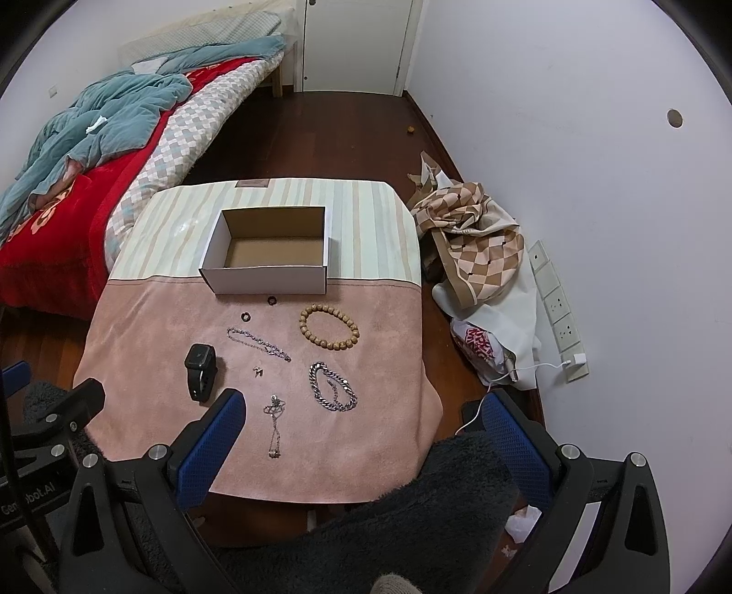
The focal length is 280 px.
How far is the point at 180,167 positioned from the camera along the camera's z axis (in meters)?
0.57

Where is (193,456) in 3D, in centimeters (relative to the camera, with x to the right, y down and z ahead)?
(-5.0, 4.3, 6.4)

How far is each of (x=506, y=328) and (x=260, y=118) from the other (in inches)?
75.34

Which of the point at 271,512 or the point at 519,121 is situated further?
the point at 519,121

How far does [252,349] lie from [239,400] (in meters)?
0.28

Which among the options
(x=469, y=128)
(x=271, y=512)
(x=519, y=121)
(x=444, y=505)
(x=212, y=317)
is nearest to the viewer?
(x=444, y=505)

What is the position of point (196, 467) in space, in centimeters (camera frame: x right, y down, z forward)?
(-5.1, 4.7, 6.4)

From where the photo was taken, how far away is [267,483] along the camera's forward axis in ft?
0.92

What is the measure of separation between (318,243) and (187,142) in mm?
598

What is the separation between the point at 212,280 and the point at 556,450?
415 millimetres

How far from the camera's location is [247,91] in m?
0.94

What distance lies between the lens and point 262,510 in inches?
23.29

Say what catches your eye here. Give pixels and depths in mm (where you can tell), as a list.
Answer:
- black smartwatch (201, 371): 296 mm
- checkered cloth bag (476, 242): 825 mm
- pendant necklace (275, 423)
- power strip (556, 311): 684 mm
- empty white cardboard box (271, 280): 373 mm
- wooden bead bracelet (329, 326)

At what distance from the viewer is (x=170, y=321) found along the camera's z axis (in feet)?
1.18

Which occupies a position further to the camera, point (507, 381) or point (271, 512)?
point (507, 381)

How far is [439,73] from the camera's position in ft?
4.06

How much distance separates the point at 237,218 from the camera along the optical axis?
0.41 m

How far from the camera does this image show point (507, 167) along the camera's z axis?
86.0 cm
